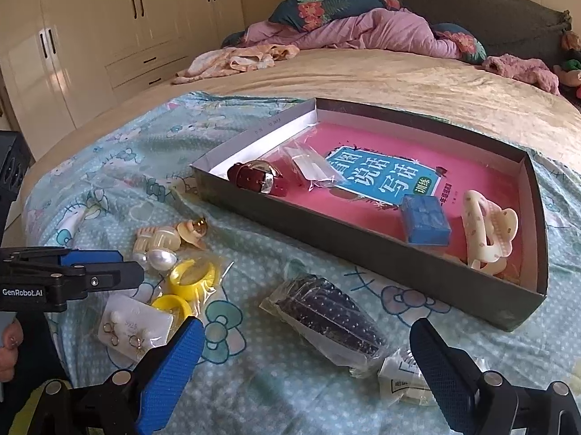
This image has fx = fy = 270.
Need to know the nearer one: the small white packet at (403, 383) or the pink duvet at (367, 30).
=> the small white packet
Can you estimate how far the red watch at (256, 178) is from the small white packet at (403, 383), in cm? Round it.
=> approximately 16cm
Find the distance between the dark bagged clip at (332, 316) and the camera. I need it in cm. Round it.
=> approximately 14cm
Looking at the picture, what's the actual width of the dark bagged clip at (332, 316), in cm? Round it.
=> approximately 3cm
Depth to the grey box at (381, 258), please. I need it in cm. Round it.
=> approximately 17cm
Depth of the blue box at (425, 220) from the viewer, in cm? Round it.
=> approximately 18cm
